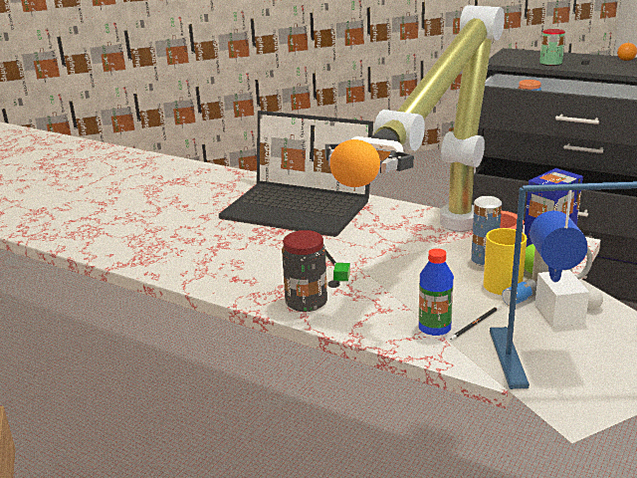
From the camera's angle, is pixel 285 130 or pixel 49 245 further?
pixel 285 130

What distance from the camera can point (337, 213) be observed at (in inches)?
69.37

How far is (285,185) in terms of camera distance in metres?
1.917

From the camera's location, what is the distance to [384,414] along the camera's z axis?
7.336ft

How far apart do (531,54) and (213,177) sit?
1352mm

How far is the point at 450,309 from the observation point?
131.1 cm

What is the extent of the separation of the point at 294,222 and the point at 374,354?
20.63 inches

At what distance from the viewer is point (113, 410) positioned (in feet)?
7.547

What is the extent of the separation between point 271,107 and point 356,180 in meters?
2.734

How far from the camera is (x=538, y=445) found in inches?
82.50

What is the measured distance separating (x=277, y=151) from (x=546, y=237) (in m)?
0.898

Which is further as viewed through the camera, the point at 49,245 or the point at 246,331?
the point at 246,331

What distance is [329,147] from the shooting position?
1.270 m

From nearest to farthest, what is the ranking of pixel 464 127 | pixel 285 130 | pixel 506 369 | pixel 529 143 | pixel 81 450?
pixel 506 369, pixel 464 127, pixel 285 130, pixel 81 450, pixel 529 143

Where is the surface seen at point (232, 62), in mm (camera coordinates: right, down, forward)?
(-416, -853, 3698)

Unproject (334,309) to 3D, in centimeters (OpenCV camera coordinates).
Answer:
(3.0, 12.9, 141.4)

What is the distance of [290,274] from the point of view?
4.519ft
